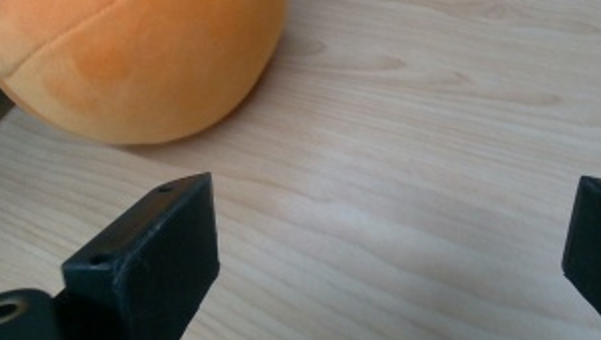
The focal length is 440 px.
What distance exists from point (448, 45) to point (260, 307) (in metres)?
0.175

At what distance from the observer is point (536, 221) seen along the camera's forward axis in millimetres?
178

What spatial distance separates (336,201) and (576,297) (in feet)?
0.352

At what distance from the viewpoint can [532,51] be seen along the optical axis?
0.229 m

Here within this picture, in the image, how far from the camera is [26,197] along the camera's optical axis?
0.801 ft

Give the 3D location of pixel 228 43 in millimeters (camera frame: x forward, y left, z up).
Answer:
(192, 30, 54)

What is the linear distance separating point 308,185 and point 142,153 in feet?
0.316

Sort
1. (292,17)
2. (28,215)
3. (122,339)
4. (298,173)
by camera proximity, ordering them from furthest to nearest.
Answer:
(292,17) → (28,215) → (298,173) → (122,339)

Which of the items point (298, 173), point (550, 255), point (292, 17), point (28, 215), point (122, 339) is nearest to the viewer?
point (122, 339)

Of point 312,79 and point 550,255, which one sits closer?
point 550,255

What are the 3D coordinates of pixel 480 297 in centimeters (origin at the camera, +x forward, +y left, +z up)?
(16.6, -7.2, -5.1)

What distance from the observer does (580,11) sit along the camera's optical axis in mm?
238

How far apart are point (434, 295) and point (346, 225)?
49mm

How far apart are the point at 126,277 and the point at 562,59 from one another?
9.47 inches

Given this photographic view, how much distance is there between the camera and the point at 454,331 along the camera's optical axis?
0.162m

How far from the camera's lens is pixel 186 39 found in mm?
179

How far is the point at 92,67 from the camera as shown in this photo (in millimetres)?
172

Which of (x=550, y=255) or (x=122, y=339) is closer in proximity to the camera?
(x=122, y=339)

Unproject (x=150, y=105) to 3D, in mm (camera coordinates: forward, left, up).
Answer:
(189, 62, 27)

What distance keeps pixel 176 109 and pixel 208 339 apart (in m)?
0.098

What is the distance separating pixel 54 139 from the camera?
264mm

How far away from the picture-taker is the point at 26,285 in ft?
0.702

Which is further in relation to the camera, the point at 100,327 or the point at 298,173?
the point at 298,173
